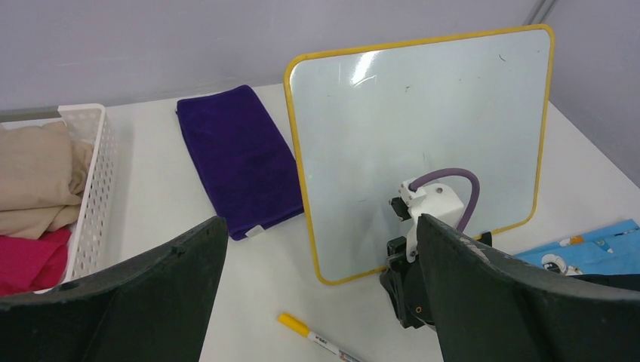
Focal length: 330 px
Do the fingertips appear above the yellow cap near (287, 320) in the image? Yes.
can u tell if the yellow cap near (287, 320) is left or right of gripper Left.
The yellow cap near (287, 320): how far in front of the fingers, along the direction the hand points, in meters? 0.043 meters.
